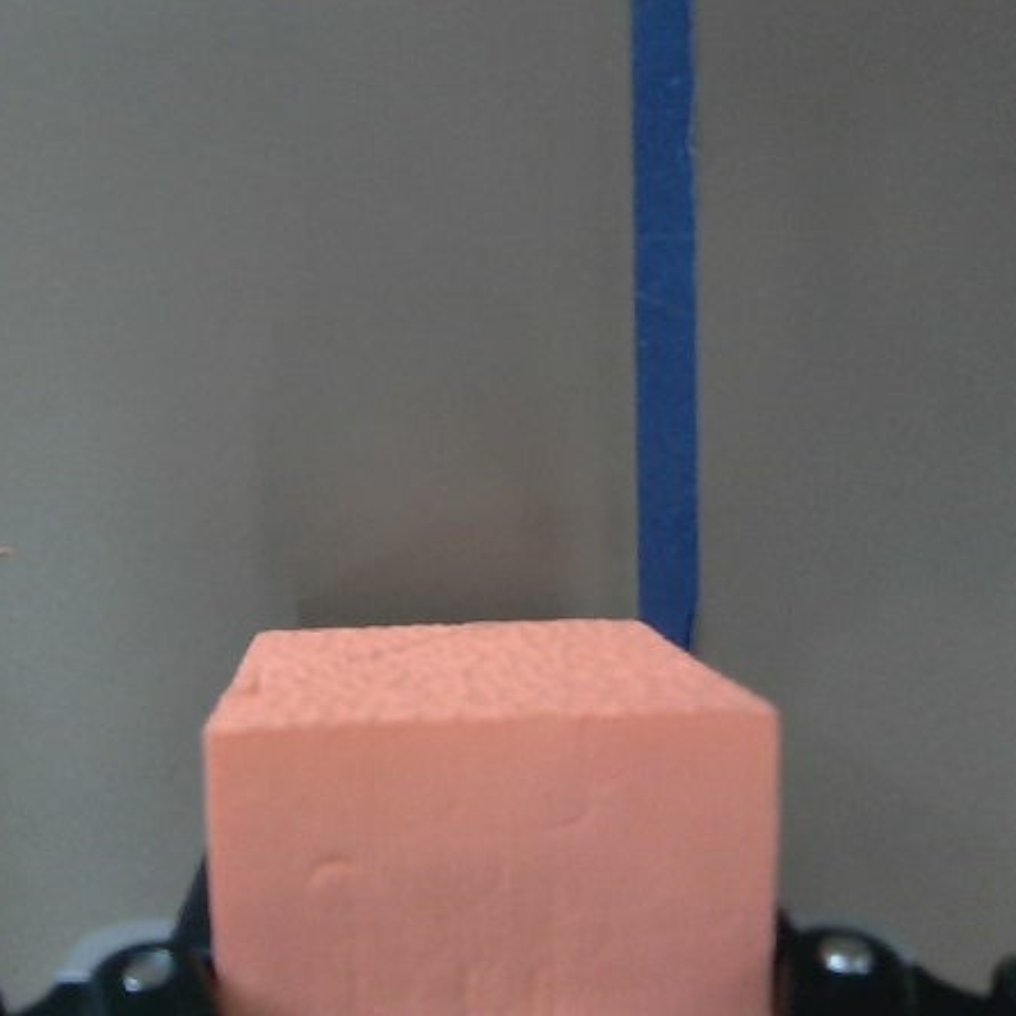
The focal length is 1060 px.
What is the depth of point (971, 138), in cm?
16.7
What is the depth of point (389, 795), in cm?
12.0
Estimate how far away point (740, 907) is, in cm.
12.1
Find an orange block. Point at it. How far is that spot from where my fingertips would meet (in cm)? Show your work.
Where the fingertips would meet: at (457, 853), depth ≈ 16.0 cm
Orange block: at (473, 820), depth ≈ 12.0 cm
Forward = object depth - fingertip depth = 12.0 - 16.0 = -4.0 cm
Right of the fingertips ≈ -0.1 cm
Down from the fingertips ≈ -1.8 cm
Straight-line distance = √(forward² + right² + down²) = √((-4.0)² + (-0.1)² + (-1.8)²) = 4.4 cm
